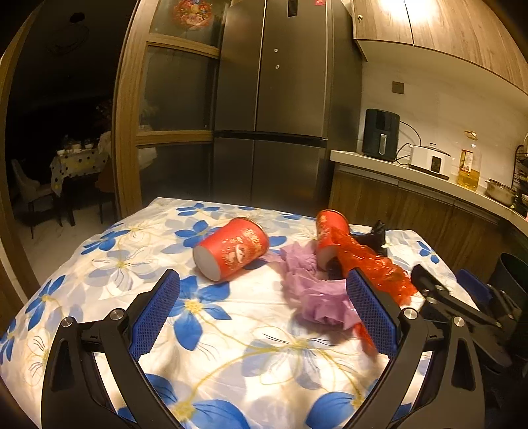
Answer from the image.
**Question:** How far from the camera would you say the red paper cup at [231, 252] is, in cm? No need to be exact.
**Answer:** Maybe 24 cm.

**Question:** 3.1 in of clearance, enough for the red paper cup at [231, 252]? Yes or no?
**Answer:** Yes.

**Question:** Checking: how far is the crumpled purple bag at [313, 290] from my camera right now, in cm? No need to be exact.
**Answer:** Its depth is about 18 cm.

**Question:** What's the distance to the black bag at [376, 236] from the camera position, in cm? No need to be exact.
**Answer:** Depth: 24 cm.

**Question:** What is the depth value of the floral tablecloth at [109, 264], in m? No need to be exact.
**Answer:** It's 0.23 m away.

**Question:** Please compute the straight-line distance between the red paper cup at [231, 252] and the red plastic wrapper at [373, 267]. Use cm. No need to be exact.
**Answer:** Roughly 16 cm.

